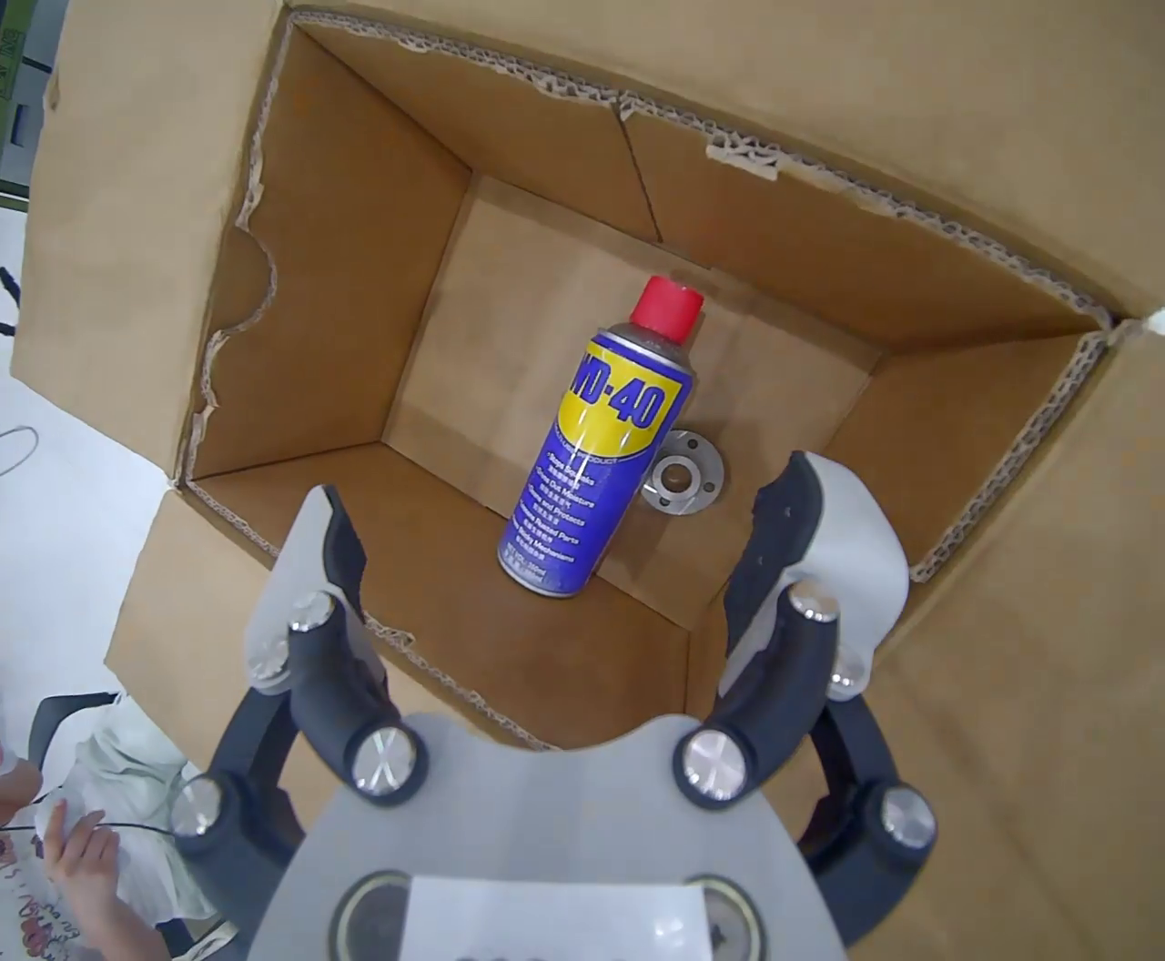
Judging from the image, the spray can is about 20 cm long.
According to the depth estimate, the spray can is 23 cm from the camera.
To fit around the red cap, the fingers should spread 3 cm.
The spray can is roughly 6 cm across.
